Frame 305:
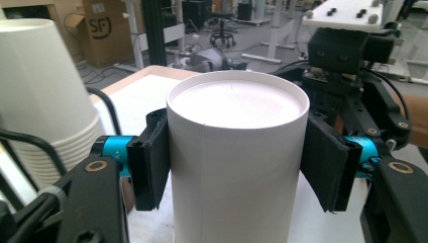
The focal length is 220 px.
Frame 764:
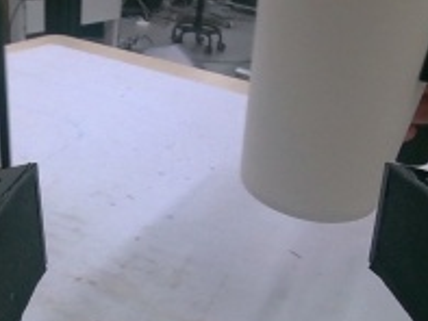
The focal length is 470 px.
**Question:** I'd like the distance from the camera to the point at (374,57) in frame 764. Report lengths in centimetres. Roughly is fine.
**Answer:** around 14cm

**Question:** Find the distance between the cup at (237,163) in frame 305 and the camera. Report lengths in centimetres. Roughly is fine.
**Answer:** around 7cm

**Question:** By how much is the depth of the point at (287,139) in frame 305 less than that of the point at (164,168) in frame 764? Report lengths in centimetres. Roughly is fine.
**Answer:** 28cm

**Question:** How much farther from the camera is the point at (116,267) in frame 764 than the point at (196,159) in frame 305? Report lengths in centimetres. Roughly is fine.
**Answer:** 17cm

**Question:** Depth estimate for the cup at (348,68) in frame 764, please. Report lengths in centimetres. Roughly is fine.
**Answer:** around 15cm

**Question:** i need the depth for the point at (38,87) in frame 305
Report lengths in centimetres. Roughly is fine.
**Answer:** around 16cm

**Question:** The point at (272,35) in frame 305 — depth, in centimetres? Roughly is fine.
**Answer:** around 250cm

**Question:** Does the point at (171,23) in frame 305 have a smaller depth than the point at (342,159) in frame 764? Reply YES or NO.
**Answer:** NO

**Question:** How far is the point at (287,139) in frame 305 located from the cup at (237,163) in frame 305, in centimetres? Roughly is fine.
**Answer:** around 2cm

